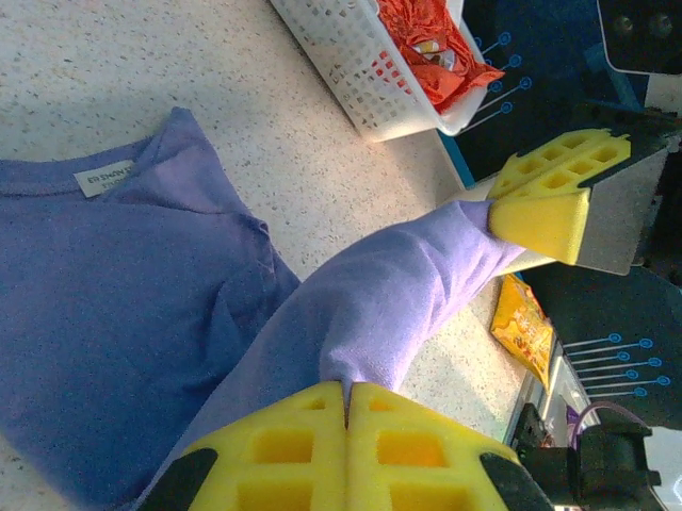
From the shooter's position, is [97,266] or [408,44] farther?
[408,44]

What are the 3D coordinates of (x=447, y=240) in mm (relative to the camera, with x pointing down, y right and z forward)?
(-6, 41, 160)

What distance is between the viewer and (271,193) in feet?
1.19

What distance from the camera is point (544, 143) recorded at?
19.9 cm

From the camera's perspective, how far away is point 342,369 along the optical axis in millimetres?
96

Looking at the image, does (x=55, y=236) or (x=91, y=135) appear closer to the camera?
(x=55, y=236)

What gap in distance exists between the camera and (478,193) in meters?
0.52

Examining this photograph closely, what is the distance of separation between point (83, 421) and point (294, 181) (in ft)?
0.82

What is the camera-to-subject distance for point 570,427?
2.055 feet

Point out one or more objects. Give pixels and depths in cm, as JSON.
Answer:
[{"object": "yellow snack packet", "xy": [523, 325], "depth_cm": 58.9}, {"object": "basket", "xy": [352, 76], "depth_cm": 43.4}]

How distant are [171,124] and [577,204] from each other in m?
0.27

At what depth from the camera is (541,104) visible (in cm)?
62.4

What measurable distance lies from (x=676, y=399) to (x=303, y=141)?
73.5 cm

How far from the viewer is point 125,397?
22.7 cm

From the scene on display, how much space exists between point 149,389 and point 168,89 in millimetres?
223

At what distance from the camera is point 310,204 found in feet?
1.29

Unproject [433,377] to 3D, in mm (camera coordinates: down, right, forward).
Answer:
(132, 99, 447)

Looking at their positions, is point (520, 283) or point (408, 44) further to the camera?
point (520, 283)
